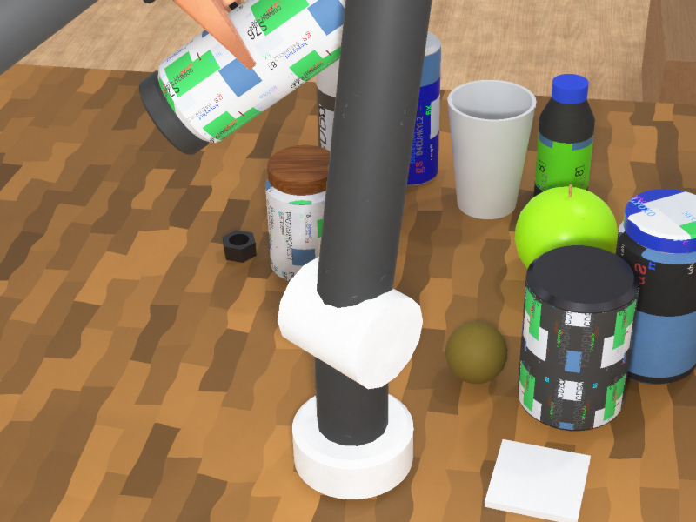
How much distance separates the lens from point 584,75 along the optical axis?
3.231m

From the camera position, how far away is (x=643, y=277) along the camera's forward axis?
847 millimetres

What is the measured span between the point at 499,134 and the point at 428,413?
263 mm

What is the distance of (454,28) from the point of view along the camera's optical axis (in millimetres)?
3479

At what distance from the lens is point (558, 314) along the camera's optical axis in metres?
0.807

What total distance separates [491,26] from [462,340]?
271.4 centimetres

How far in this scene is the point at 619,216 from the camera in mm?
1082

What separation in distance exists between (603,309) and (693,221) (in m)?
0.097

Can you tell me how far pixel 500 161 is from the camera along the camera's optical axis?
104.1 centimetres

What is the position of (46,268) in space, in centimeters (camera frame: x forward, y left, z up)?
(103.5, 24.9, -0.6)

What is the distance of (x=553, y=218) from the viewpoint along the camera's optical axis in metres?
0.958

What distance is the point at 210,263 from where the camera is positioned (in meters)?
1.037

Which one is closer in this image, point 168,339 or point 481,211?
point 168,339

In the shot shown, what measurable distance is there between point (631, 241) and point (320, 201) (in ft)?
0.795

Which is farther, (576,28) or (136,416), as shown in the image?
(576,28)

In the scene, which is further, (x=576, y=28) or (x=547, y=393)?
(x=576, y=28)

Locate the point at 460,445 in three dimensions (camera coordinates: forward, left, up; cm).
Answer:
(85.4, -7.7, -12.6)
